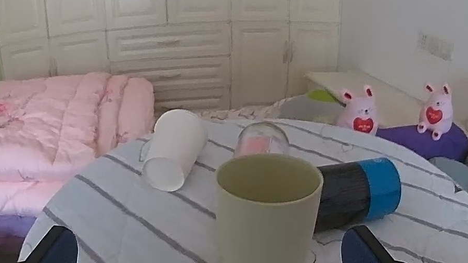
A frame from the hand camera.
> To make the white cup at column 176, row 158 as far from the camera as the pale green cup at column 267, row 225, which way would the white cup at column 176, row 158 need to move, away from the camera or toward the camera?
toward the camera
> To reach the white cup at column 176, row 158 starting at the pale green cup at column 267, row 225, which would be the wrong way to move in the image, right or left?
right
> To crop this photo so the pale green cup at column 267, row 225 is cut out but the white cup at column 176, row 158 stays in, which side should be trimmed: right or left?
right
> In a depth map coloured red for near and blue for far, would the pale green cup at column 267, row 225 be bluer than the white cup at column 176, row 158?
no
